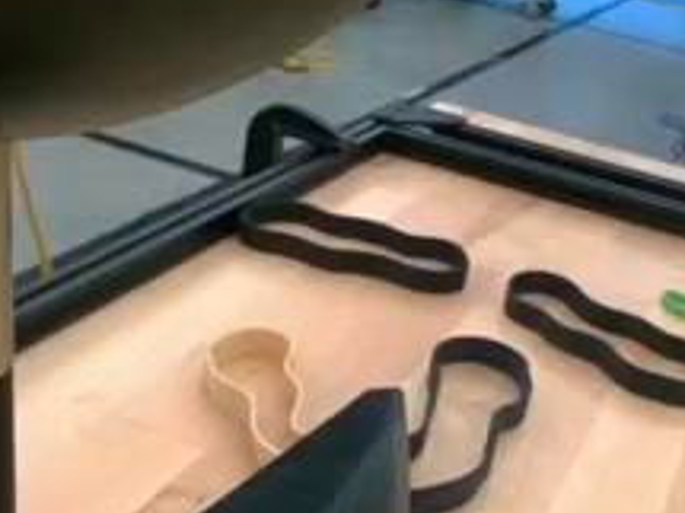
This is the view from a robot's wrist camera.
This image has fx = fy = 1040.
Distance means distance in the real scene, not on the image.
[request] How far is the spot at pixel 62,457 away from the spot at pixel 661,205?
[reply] Around 0.485 metres.
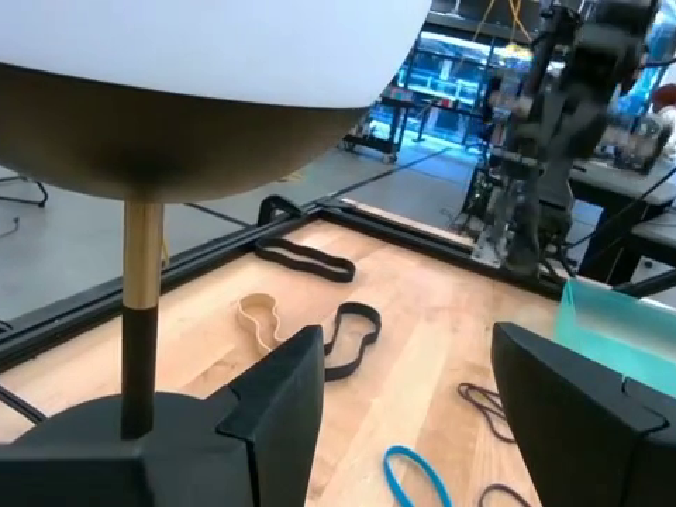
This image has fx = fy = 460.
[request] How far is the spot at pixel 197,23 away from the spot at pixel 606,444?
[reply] Around 0.111 metres.
